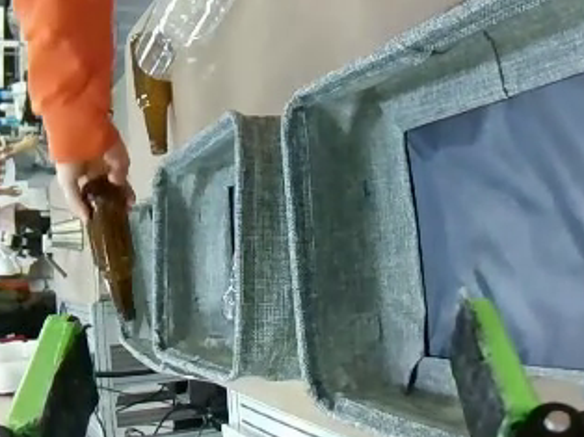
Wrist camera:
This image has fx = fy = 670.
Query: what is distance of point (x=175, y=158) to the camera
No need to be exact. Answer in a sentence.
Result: I'd estimate 0.71 m.
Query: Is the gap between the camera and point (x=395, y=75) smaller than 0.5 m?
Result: Yep.
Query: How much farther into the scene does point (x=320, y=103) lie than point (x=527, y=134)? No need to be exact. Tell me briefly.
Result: Around 0.09 m deeper.
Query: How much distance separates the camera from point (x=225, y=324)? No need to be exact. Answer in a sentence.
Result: The camera is 0.76 m from point (x=225, y=324).
